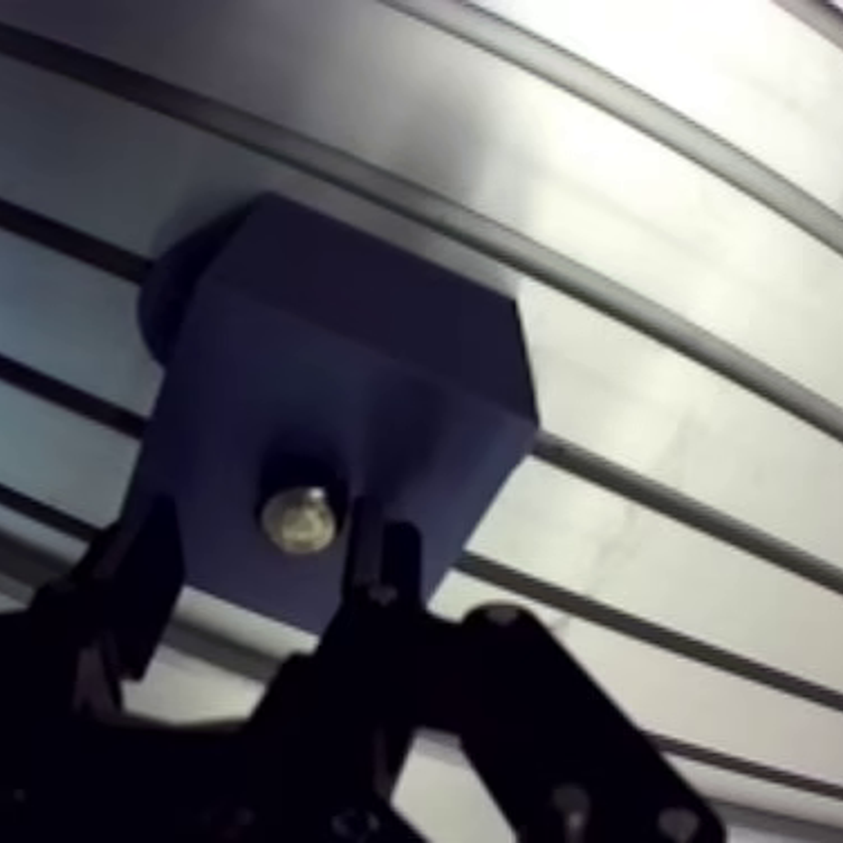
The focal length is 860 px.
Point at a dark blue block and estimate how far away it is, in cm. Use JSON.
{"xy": [339, 353], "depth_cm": 16.6}
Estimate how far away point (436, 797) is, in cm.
33.0
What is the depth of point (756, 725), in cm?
31.9
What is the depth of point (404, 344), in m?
0.175
